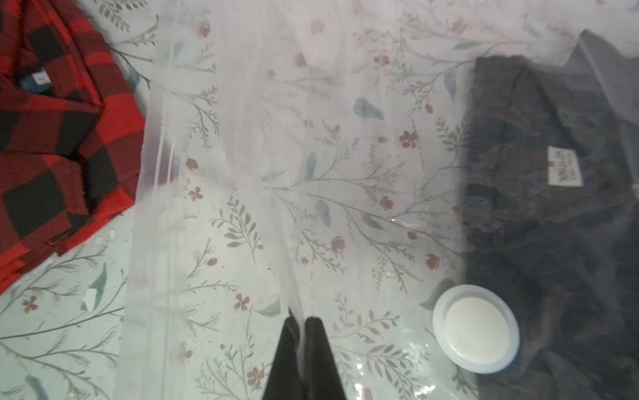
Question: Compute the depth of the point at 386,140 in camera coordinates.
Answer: about 25.3 centimeters

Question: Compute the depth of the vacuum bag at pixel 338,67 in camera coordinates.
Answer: about 26.5 centimeters

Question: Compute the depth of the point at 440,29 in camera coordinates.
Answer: about 28.0 centimeters

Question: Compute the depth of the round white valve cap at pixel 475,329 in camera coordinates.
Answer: about 22.6 centimeters

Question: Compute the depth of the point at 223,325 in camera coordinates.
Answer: about 21.5 centimeters

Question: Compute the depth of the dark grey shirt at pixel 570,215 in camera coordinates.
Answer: about 22.7 centimeters

